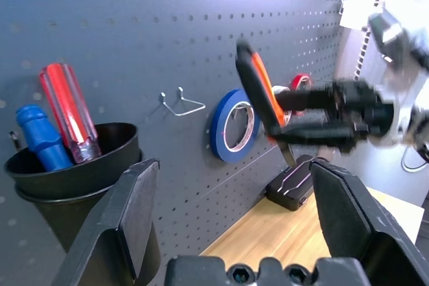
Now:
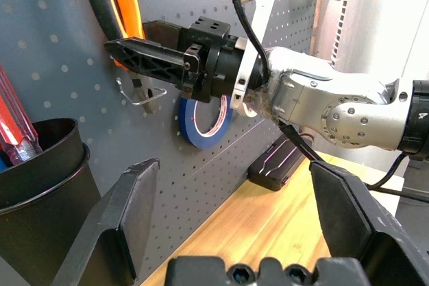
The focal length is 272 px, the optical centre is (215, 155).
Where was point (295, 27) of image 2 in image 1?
[321, 54]
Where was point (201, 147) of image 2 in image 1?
[227, 161]
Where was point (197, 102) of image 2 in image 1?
[227, 118]
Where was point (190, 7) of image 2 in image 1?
[231, 30]
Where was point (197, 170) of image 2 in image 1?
[220, 183]
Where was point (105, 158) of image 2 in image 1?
hidden
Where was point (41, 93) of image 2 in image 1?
[98, 99]
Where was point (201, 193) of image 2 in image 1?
[221, 206]
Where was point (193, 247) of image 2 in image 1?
hidden
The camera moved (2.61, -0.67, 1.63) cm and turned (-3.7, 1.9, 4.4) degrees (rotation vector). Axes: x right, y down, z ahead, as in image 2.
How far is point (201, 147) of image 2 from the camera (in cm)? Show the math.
In image 1: (227, 161)
Lens distortion: small
With the camera's turn undone = (227, 161) rotated by (3.7, -1.9, -4.4) degrees = (218, 143)
Disparity in x = 218 - 201 = 17 px
Pixels from centre = 218 - 215 = 3 px
Depth = (focal length · move right - pixels from centre · move ahead) / disparity = (272 · 2.61 - 3 · 1.63) / 17 = (709.92 - 4.89) / 17 = 705.03 / 17 = 41.5 cm
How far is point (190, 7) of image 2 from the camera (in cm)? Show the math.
In image 1: (231, 30)
Lens distortion: small
With the camera's turn undone = (231, 30) rotated by (3.7, -1.9, -4.4) degrees = (212, 8)
Disparity in x = 212 - 190 = 22 px
Pixels from centre = 212 - 215 = -3 px
Depth = (focal length · move right - pixels from centre · move ahead) / disparity = (272 · 2.61 - (-3) · 1.63) / 22 = (709.92 - (-4.89)) / 22 = 714.81 / 22 = 32.5 cm
